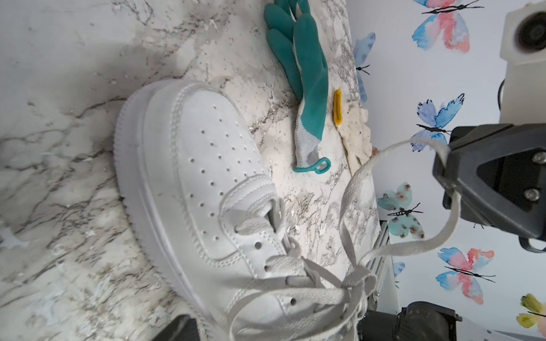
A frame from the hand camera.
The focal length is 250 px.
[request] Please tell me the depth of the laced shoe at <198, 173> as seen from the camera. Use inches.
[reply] 5.4 inches
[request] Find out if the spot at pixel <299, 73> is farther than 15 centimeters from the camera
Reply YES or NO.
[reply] YES
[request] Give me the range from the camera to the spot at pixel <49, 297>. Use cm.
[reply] 13.0 centimeters
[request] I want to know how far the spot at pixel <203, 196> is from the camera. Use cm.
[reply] 13.8 centimeters
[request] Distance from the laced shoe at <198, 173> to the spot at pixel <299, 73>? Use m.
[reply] 0.205 meters
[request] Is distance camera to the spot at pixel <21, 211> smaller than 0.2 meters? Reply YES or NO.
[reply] YES
